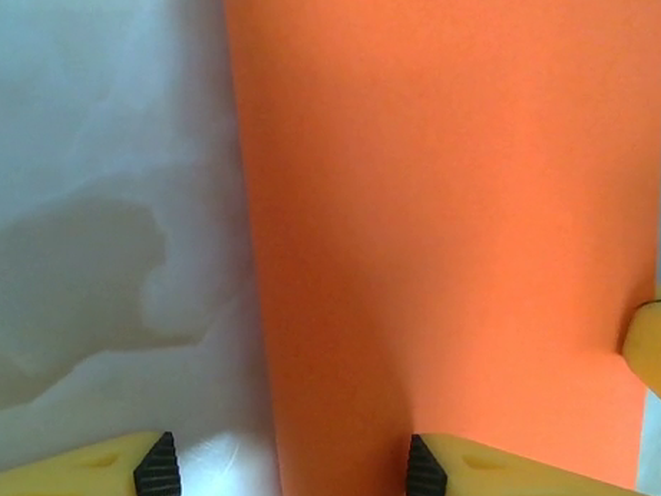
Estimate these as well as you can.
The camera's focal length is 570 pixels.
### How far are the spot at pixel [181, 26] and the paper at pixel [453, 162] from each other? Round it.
0.05m

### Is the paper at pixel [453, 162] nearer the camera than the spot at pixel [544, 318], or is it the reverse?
the paper at pixel [453, 162]

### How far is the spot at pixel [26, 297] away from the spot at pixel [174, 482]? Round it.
0.04m

